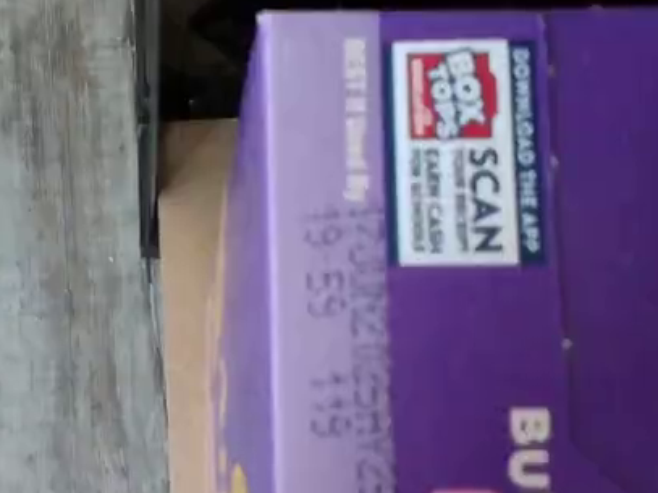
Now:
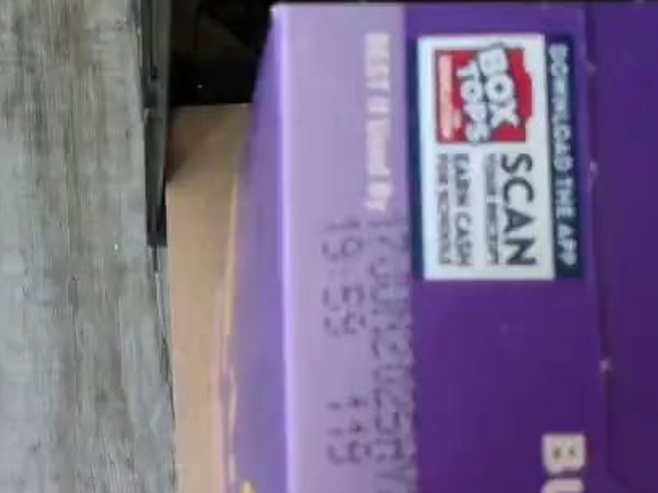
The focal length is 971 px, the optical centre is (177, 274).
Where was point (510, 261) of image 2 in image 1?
[478, 247]
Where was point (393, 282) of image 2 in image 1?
[371, 267]
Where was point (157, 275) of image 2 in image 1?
[151, 286]
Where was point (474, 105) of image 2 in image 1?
[444, 104]
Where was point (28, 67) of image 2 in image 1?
[25, 84]
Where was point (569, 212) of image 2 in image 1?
[533, 202]
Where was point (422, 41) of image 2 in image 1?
[396, 45]
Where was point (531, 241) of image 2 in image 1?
[497, 229]
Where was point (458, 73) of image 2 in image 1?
[429, 75]
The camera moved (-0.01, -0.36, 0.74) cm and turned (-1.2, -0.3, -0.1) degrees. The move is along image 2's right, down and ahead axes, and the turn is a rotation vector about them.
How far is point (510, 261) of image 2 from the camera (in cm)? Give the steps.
In image 1: (478, 247)
Lens distortion: small
With the camera's turn undone = (478, 247) rotated by (1.2, 0.3, 0.1) degrees = (484, 227)
Parallax in y = 227 - 261 = -34 px
Pixels from centre = 227 - 274 = -47 px
Depth = (focal length × move down - pixels from centre × move ahead) / parallax = (971 × (-0.36) - (-47) × 0.74) / (-34) = (-349.56 - (-34.78)) / (-34) = -314.78 / (-34) = 9.3 cm
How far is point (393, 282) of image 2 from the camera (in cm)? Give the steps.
In image 1: (371, 267)
Lens distortion: small
With the camera's turn undone = (371, 267) rotated by (1.2, 0.3, 0.1) degrees = (376, 247)
Parallax in y = 247 - 282 = -35 px
Pixels from centre = 247 - 274 = -27 px
Depth = (focal length × move down - pixels from centre × move ahead) / parallax = (971 × (-0.36) - (-27) × 0.74) / (-35) = (-349.56 - (-19.98)) / (-35) = -329.58 / (-35) = 9.4 cm
